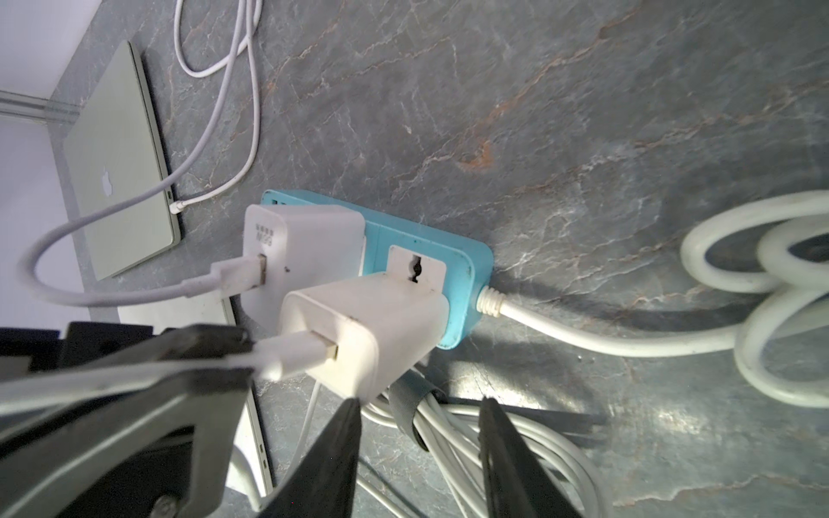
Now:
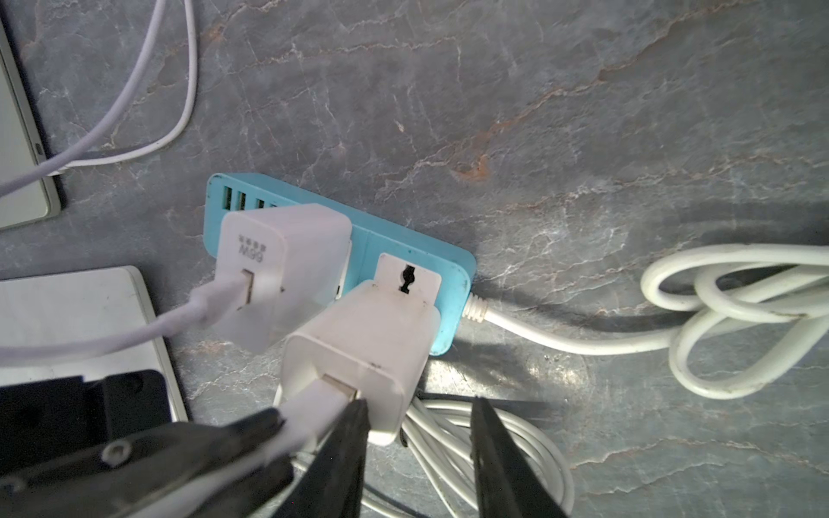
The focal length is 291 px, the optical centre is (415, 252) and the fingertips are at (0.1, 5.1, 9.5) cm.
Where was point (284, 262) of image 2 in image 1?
[287, 243]
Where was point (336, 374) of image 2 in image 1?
[321, 331]
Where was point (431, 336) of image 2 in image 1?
[432, 319]
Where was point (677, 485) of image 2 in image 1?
out of view
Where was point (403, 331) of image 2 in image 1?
[396, 303]
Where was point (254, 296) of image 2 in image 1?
[267, 277]
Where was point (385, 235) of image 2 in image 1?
[393, 228]
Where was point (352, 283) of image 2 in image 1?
[366, 274]
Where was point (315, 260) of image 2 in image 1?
[323, 247]
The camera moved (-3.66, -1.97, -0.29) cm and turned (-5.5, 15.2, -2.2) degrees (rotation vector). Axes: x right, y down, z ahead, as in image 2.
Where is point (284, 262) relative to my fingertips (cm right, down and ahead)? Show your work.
Match in image 1: (287, 243)
Lens distortion: small
Without the rotation = (287, 243) rotated by (5.5, -15.2, 2.2) degrees = (179, 203)
Parallax in x = 179 - 284 = -105 px
Pixels from centre = 179 - 415 = -236 px
Depth = (focal length · move right - pixels from centre · move ahead) / parallax = (291 · (-3.66) - (-236) · (-0.29)) / (-105) = (-1065.06 - 68.44) / (-105) = -1133.5 / (-105) = 10.8 cm
Right of the camera = (x - centre x) · depth / focal length = (284 - 415) · 10.8 / 291 = -4.9 cm
Down from the camera = (y - centre y) · depth / focal length = (262 - 252) · 10.8 / 291 = 0.4 cm
Offset = (right, down, depth) - fingertips = (-4.9, 0.4, 10.8) - (0.1, 5.1, 9.5) = (-5.0, -4.7, 1.3) cm
Would closing now pinch that exact spot? no
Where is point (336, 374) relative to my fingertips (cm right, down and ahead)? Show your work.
Match in image 1: (321, 331)
Lens distortion: small
Without the rotation = (321, 331) rotated by (5.5, -15.2, 2.2) degrees = (226, 304)
Parallax in x = 226 - 336 = -110 px
Pixels from centre = 226 - 415 = -189 px
Depth = (focal length · move right - pixels from centre · move ahead) / parallax = (291 · (-3.66) - (-189) · (-0.29)) / (-110) = (-1065.06 - 54.81) / (-110) = -1119.87 / (-110) = 10.2 cm
Right of the camera ≈ -2.8 cm
Down from the camera ≈ 4.0 cm
Offset = (right, down, depth) - fingertips = (-2.8, 4.0, 10.2) - (0.1, 5.1, 9.5) = (-2.9, -1.1, 0.7) cm
Would closing now pinch that exact spot? maybe
